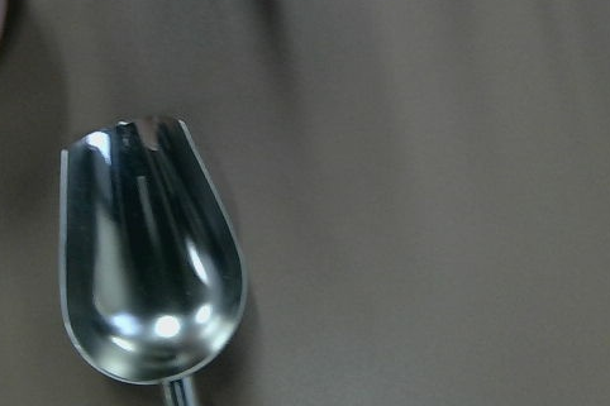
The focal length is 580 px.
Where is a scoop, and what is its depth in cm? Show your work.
Location: (153, 272)
Edge pixels: (62, 301), (243, 301)
Size in pixels = 243 - 62 = 181 px
Real size ~ 9.6 cm
Distance from the camera = focal length * real size / size in pixels = 580 * 9.6 / 181 = 30.8 cm
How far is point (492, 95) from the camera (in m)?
0.34
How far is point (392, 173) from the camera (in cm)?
33.9
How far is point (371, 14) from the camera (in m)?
0.34
